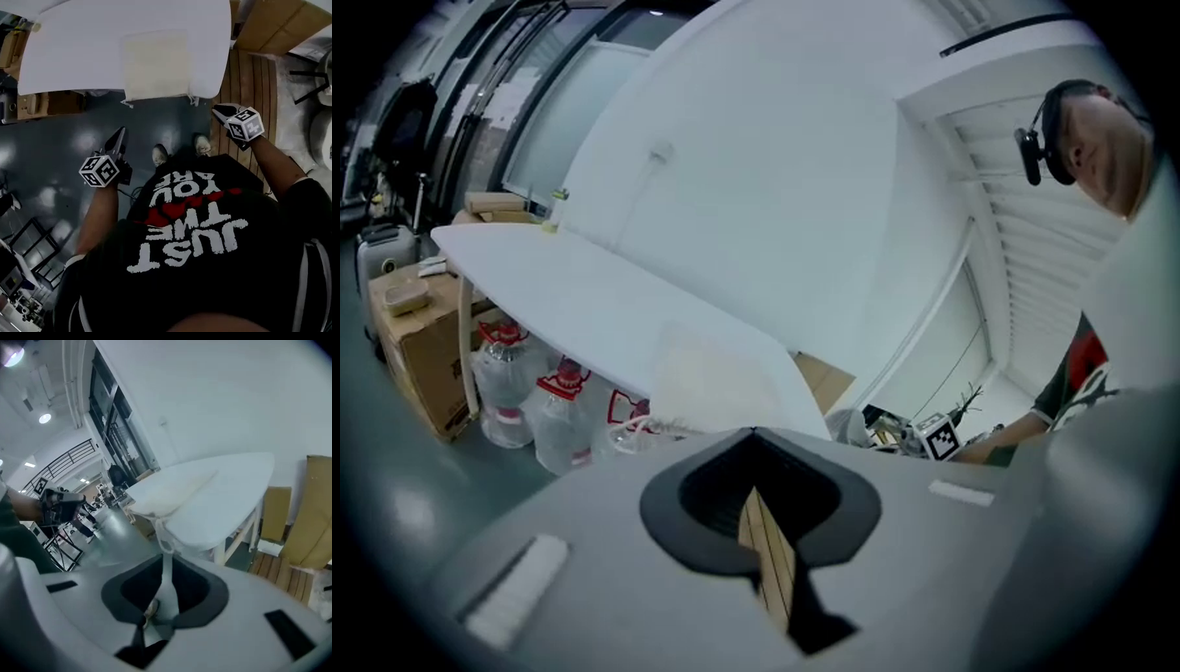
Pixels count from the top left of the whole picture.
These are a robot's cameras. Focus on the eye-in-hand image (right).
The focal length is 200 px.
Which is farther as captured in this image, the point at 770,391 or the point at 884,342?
the point at 884,342

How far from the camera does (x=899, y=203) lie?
89.9 centimetres

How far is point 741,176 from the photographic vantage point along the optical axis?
0.730 metres

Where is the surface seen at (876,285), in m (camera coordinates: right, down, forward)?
(0.743, -0.282, 1.093)

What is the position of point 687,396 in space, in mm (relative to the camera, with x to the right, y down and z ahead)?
(-106, 103, 291)

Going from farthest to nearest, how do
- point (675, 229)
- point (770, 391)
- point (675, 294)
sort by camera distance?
point (675, 229) > point (675, 294) > point (770, 391)

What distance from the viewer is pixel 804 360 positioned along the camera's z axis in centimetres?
116.3

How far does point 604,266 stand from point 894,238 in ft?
4.780

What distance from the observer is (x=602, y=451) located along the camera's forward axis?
41.9 centimetres

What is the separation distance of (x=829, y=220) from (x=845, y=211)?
0.361ft

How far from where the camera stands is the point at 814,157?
0.733 m

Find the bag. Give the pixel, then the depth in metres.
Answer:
(710, 374), 0.381 metres

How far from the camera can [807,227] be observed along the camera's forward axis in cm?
87.4

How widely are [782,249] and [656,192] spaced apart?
0.612m

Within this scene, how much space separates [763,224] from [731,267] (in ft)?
0.791

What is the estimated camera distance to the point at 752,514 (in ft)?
2.715

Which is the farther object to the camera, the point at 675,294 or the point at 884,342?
the point at 884,342

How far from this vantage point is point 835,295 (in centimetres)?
105.8
